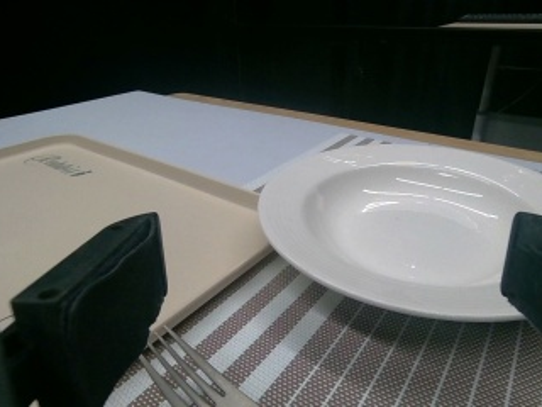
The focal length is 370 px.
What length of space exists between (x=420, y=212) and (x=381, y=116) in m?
1.99

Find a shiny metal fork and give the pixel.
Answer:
(188,380)

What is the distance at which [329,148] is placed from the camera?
43.4cm

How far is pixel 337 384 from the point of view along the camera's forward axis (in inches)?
6.45

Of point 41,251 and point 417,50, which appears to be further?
point 417,50

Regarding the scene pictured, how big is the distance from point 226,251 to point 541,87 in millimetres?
1819

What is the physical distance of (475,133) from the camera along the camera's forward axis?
153.5 cm

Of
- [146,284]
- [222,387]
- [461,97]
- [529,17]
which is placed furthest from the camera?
[461,97]

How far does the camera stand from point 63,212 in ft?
1.05

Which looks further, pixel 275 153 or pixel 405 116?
pixel 405 116

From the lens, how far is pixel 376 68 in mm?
2020

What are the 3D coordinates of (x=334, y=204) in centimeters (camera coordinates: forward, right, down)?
(28.2, 5.0, 0.1)

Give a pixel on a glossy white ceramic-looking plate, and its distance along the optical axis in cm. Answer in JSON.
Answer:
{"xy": [424, 224], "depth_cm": 26.1}

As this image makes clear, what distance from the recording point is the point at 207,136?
1.600ft

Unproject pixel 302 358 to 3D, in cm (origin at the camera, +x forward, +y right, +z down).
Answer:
(17.8, 1.6, 7.5)

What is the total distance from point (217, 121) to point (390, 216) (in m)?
0.35

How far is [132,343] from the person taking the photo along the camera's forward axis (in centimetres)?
7.6

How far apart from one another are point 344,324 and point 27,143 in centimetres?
43.9

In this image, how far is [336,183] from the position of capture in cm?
29.2
